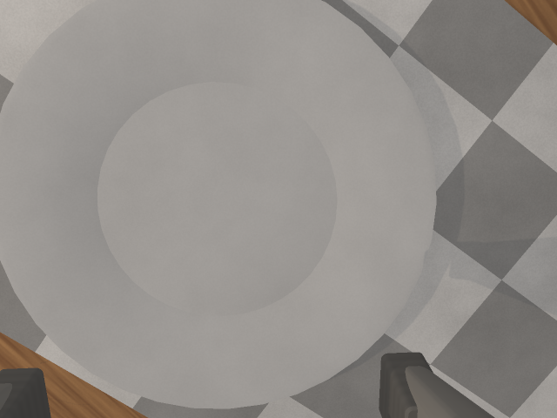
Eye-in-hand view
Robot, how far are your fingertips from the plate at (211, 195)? The gap from the gripper tips to the plate is around 12.4 centimetres.
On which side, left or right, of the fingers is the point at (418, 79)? Relative to the gripper, the point at (418, 79) is on the right.
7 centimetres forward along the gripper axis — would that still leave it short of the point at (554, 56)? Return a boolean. True
